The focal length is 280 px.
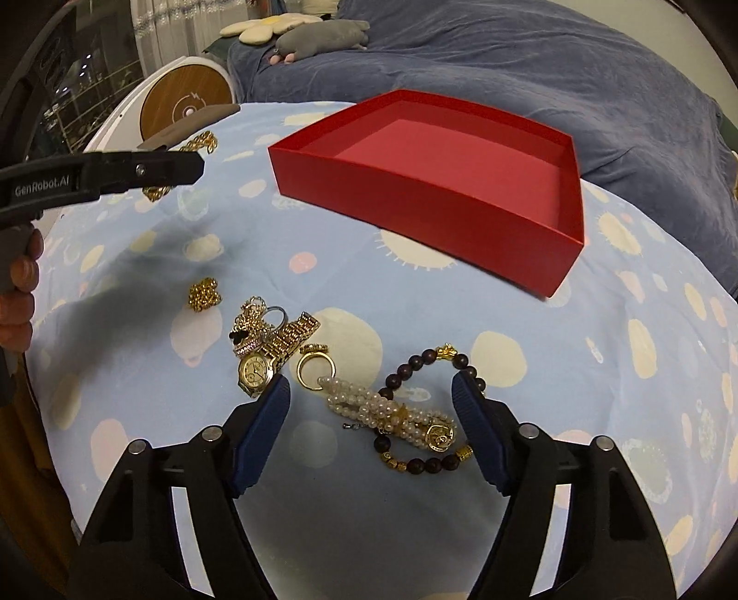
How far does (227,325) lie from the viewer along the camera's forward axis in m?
0.160

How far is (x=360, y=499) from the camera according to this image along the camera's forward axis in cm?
10.5

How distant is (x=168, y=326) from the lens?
0.159 meters

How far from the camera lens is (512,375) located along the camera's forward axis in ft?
0.453

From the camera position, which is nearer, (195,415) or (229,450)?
(229,450)

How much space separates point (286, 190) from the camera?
0.230 meters

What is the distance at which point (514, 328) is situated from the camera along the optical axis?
155 mm

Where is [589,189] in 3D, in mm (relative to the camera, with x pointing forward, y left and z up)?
(260, -281, 140)

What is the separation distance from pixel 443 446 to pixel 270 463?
3.20 inches

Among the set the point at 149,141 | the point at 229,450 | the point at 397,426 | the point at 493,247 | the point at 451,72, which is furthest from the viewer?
the point at 451,72

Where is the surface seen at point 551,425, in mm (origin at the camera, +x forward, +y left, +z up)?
(119, -98, -68)

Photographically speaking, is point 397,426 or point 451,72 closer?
point 397,426

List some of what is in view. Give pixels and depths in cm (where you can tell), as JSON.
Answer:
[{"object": "red box", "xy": [429, 176]}, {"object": "pearl bracelet", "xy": [369, 404]}, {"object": "table", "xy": [139, 369], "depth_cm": 13.9}, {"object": "tabletop", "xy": [600, 369], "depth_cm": 13.3}]

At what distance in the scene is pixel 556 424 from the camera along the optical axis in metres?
0.119

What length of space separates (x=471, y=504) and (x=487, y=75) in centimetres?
103.3

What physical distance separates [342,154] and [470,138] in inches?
6.63

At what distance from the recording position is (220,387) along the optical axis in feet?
0.449

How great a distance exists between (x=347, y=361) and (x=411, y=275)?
0.069 metres
